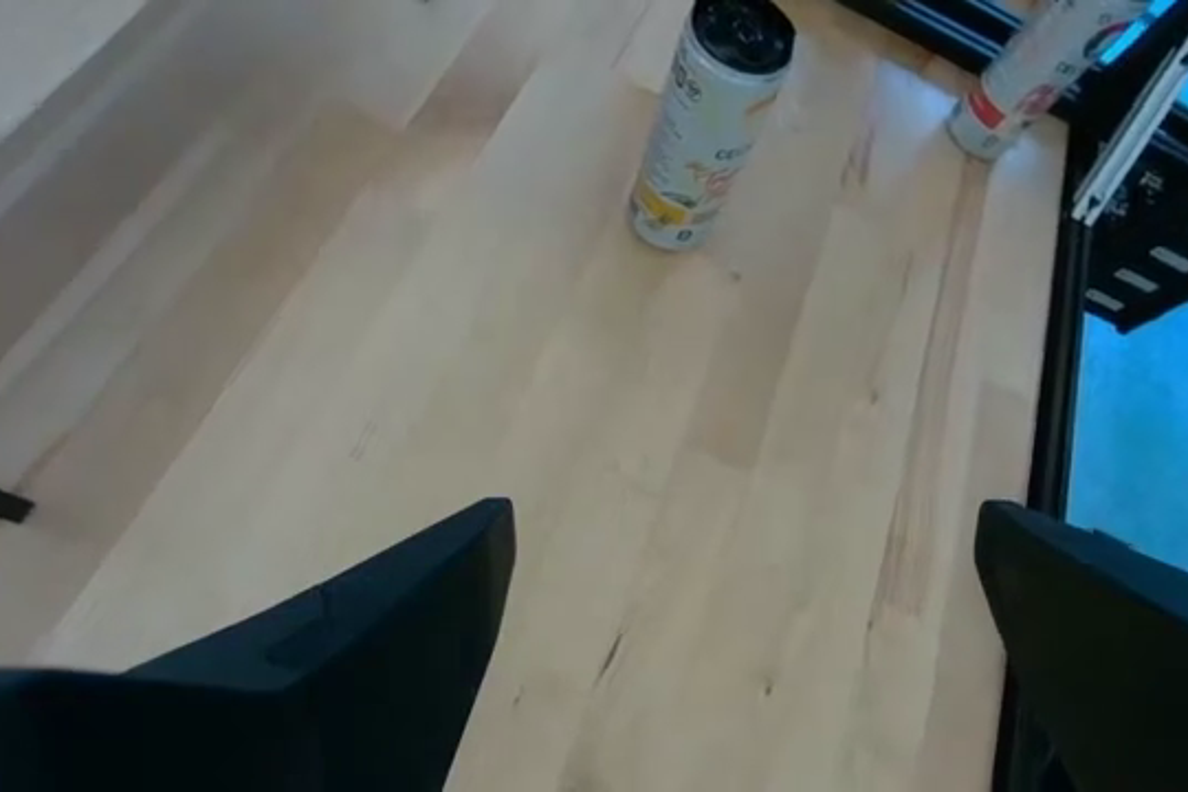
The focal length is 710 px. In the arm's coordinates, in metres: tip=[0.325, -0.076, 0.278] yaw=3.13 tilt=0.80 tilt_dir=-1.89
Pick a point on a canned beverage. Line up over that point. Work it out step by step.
Canned beverage: at (738, 40)
Going straight down, the gripper lands at: (533, 656)
Gap right in the image ~ 0.058 m
Gap up in the image ~ 0.268 m
Image right, in the arm's axes = (cos(yaw), sin(yaw)) = (cos(3.13), sin(3.13)) = (-1.000, 0.012)
Image up, in the arm's axes = (-sin(yaw), cos(yaw)) = (-0.012, -1.000)
Move = gap right * image right + gap up * image up = 0.058 * (-1.000, 0.012) + 0.268 * (-0.012, -1.000) = (-0.061, -0.267) m
Target = tip + move = (0.325, -0.076) + (-0.061, -0.267) = (0.264, -0.343) m
Length of the move = sqrt((-0.061)**2 + (-0.267)**2) = 0.274 m
Already lined up (within 0.02 m)? 0.274 >= 0.02, so no
